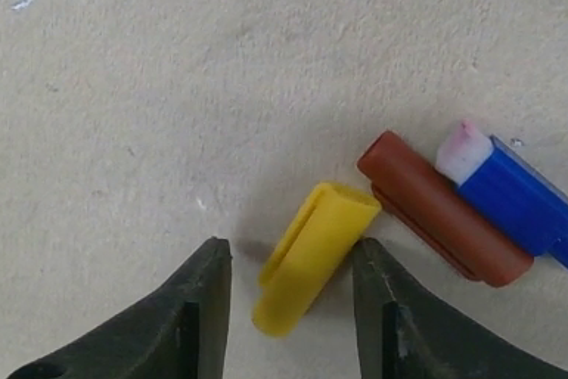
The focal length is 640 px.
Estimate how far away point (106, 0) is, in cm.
14.5
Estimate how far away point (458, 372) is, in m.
0.073
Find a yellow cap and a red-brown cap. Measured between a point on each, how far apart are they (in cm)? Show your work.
Yellow cap: pixel (335, 214), depth ≈ 14.2 cm
Red-brown cap: pixel (413, 190), depth ≈ 13.7 cm
Offset in the image plane ≈ 1.7 cm
Depth offset = 14.2 - 13.7 = 0.5 cm
Straight-line distance = √(offset in the image plane² + depth offset²) = √(1.7² + 0.5²) = 1.8 cm
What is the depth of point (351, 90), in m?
0.140
